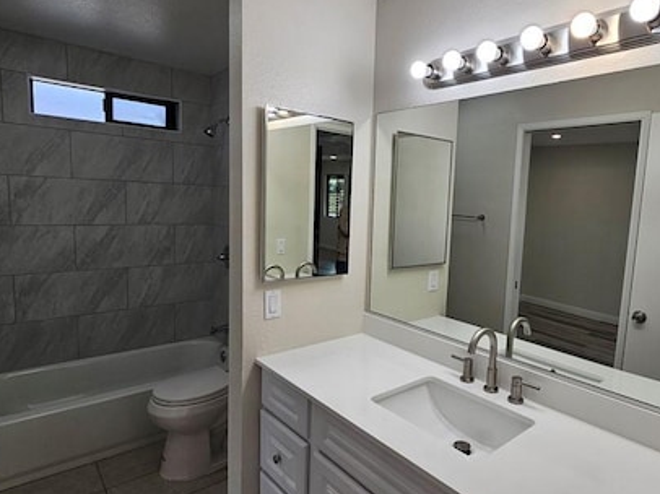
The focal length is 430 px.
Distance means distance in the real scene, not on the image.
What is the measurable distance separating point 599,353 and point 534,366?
223 millimetres

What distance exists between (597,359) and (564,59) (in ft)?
3.31

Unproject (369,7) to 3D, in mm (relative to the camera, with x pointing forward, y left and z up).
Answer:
(2024, -204, 1122)

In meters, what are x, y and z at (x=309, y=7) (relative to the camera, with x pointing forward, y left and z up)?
(1.84, 0.07, 1.00)

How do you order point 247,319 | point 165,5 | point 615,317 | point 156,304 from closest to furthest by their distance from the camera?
point 615,317
point 247,319
point 165,5
point 156,304

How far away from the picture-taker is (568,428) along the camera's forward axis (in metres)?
1.25

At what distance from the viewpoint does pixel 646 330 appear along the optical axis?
122cm

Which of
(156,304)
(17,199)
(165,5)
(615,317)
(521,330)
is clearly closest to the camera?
(615,317)

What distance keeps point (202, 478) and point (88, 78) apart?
2645mm

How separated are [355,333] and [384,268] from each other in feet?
1.19

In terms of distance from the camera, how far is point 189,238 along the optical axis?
3.60 meters

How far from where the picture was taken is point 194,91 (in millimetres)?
3532

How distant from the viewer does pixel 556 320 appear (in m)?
1.45

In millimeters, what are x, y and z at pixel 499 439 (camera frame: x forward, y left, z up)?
(1387, -587, -660)

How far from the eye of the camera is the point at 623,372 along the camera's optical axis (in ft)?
4.08

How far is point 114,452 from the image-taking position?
2856 mm

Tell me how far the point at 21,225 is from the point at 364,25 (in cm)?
247

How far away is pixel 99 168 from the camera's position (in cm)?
322

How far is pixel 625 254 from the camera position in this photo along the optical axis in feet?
4.15

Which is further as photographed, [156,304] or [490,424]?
[156,304]

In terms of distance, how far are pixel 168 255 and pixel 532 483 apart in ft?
10.1

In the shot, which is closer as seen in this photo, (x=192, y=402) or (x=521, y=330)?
(x=521, y=330)
